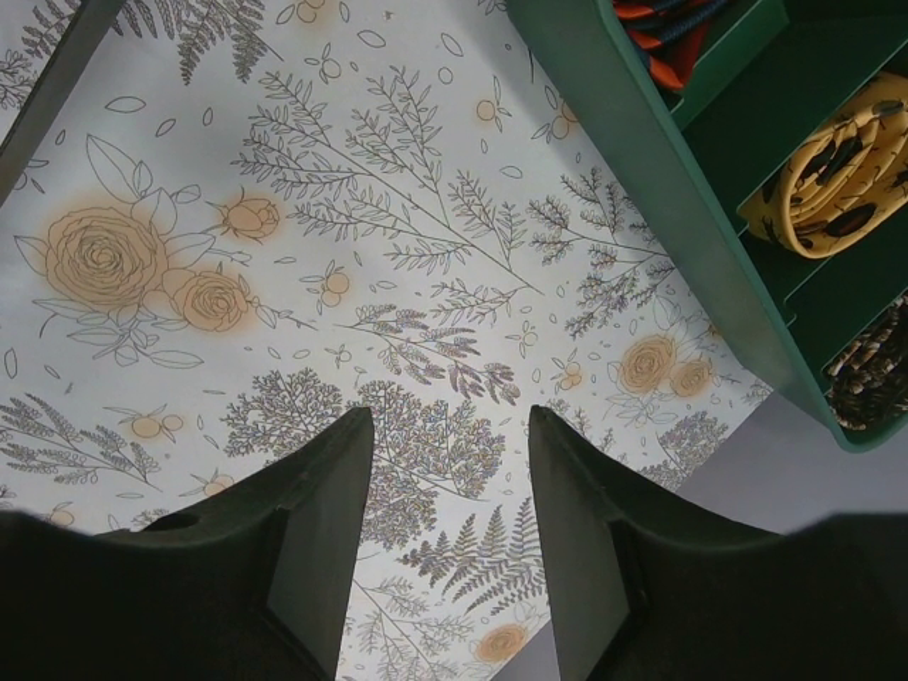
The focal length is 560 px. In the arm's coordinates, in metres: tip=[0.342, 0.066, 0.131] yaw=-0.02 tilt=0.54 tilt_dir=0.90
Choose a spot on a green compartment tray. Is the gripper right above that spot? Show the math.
Green compartment tray: pixel (783, 63)
Spot straight below the gripper: (362, 281)
Gap right in the image ≈ 0.186 m
Gap up in the image ≈ 0.089 m
Image right, in the arm's axes = (cos(yaw), sin(yaw)) = (cos(-0.02), sin(-0.02)) = (1.000, -0.020)
Image up, in the arm's axes = (-sin(yaw), cos(yaw)) = (0.020, 1.000)
Move = gap right × image right + gap up × image up = 0.186 × (1.000, -0.020) + 0.089 × (0.020, 1.000) = (0.188, 0.085) m
New position = tip + move = (0.342, 0.066) + (0.188, 0.085) = (0.530, 0.151) m
Distance to move = √(0.188² + 0.085²) = 0.206 m
Lined up (within 0.02 m)? 0.206 ≥ 0.02, so no
